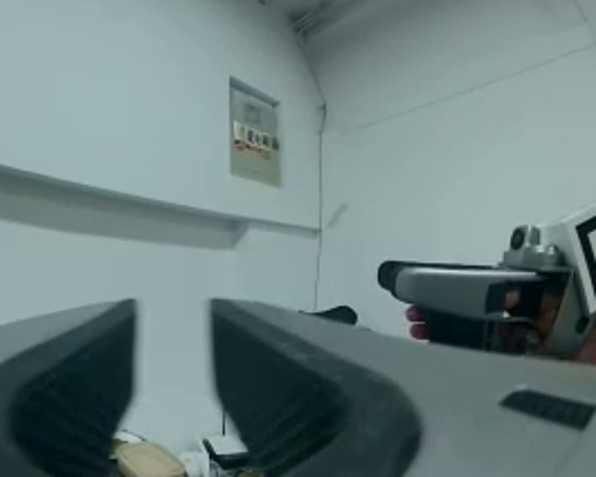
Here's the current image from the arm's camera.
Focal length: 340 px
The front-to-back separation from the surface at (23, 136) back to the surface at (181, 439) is 0.65 m.
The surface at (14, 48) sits 0.73 m from the camera.
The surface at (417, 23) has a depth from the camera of 2.09 m.
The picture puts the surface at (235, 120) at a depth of 1.72 m.
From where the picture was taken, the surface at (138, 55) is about 1.18 m away.
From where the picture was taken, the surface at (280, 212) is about 1.90 m away.
